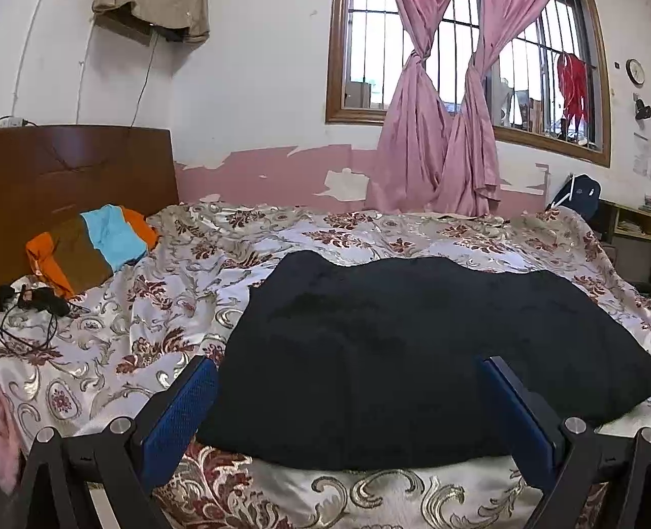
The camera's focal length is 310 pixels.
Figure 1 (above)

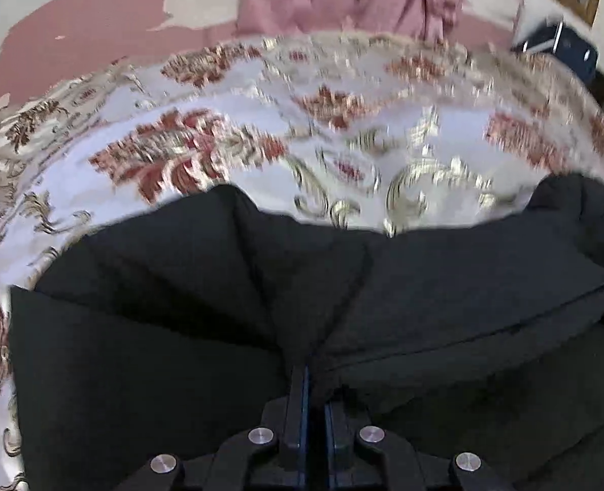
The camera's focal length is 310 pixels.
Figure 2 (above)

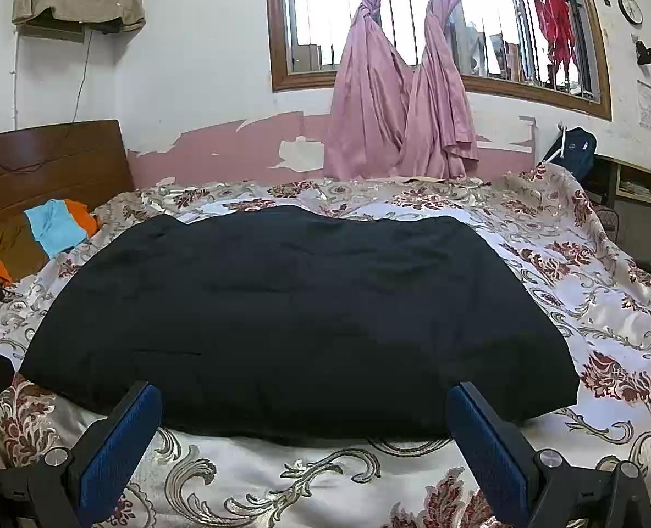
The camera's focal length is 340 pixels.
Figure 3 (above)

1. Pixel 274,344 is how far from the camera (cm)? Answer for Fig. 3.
Looks like 22.2 cm.
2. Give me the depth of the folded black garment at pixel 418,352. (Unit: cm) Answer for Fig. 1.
I'd estimate 30.0 cm.
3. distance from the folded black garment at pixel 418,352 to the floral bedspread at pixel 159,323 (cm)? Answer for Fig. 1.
They're about 51.4 cm apart.
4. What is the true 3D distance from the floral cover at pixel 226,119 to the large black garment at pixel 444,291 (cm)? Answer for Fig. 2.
My estimate is 28.1 cm.
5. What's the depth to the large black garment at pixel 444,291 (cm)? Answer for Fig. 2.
15.9 cm from the camera.
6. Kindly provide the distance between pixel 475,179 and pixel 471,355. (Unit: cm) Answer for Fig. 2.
I'd say 22.9 cm.
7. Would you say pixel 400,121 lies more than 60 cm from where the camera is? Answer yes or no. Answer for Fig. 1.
yes
